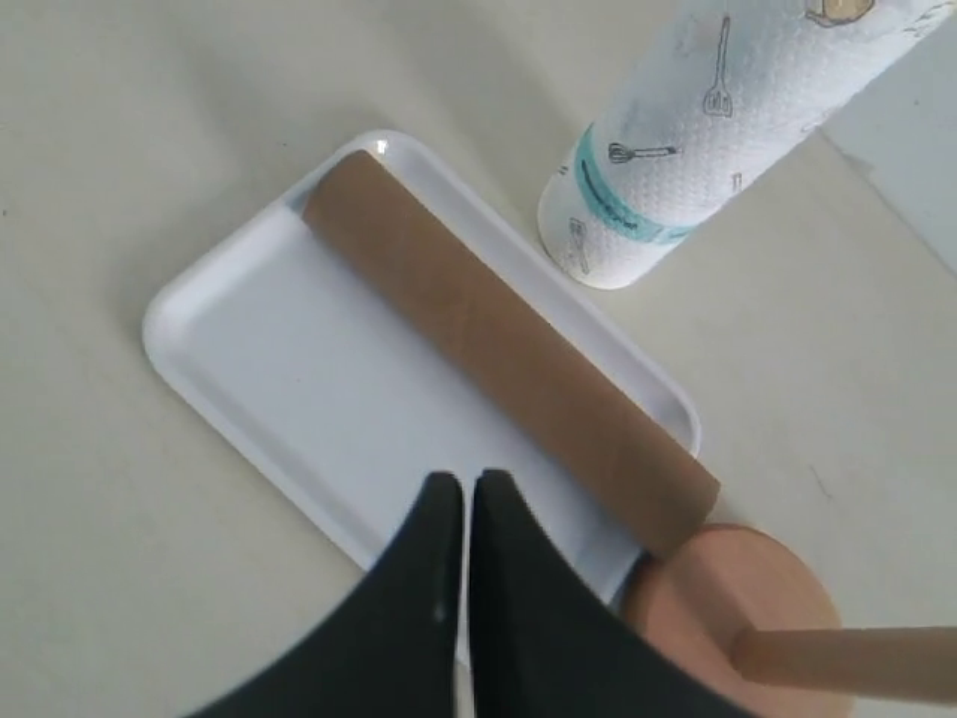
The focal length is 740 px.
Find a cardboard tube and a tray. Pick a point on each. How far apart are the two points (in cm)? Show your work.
Cardboard tube: at (527, 367), depth ≈ 36.8 cm
Tray: at (266, 335), depth ≈ 37.3 cm
Gap in the image plane ≈ 13.2 cm
Depth gap = 37.3 − 36.8 = 0.5 cm
Total distance = √(gap in the image plane² + depth gap²) = √(13.2² + 0.5²) = 13.2 cm
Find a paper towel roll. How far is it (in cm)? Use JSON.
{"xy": [739, 81], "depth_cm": 29.7}
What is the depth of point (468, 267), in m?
0.377
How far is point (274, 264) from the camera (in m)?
0.389
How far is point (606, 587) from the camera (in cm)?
37.6
